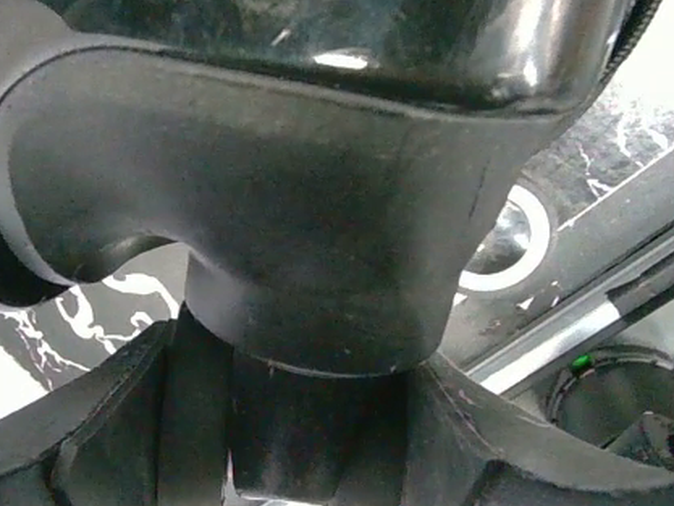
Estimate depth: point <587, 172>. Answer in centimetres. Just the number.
29.0
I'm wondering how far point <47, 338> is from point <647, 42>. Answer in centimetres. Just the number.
34.3
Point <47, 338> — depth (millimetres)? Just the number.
362
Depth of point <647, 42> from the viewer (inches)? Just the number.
10.6
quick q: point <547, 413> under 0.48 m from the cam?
yes
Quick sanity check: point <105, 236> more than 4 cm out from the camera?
yes
